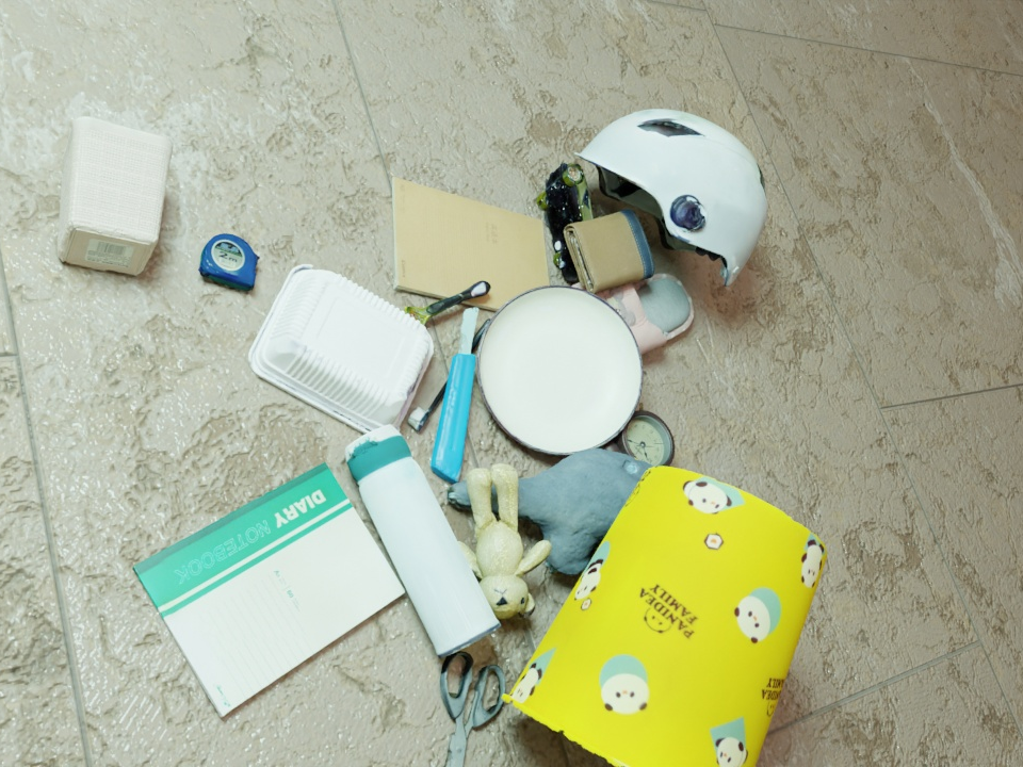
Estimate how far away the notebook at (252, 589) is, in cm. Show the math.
Edges: (176, 642), (368, 529)
Physical size parallel to the image plane ~ 20.2 cm
Size in pixels = sqrt((368 - 176)**2 + (642 - 529)**2) = 223 px
Focal length ~ 980 px
Depth = focal length * physical size / size in pixels = 980 * 20.2 / 223 = 88.8 cm
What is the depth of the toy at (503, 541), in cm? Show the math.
Edges: (469, 470), (533, 611)
Physical size parallel to the image plane ~ 15.3 cm
Size in pixels = sqrt((533 - 469)**2 + (611 - 470)**2) = 155 px
Depth = focal length * physical size / size in pixels = 980 * 15.3 / 155 = 96.7 cm
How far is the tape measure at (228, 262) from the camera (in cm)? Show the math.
Edges: (200, 261), (257, 261)
Physical size parallel to the image plane ~ 5.8 cm
Size in pixels = 257 - 200 = 57 px
Depth = focal length * physical size / size in pixels = 980 * 5.8 / 57 = 99.7 cm
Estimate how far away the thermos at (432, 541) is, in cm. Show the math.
Edges: (366, 433), (470, 645)
Physical size parallel to the image plane ~ 22.8 cm
Size in pixels = sqrt((470 - 366)**2 + (645 - 433)**2) = 236 px
Depth = focal length * physical size / size in pixels = 980 * 22.8 / 236 = 94.7 cm
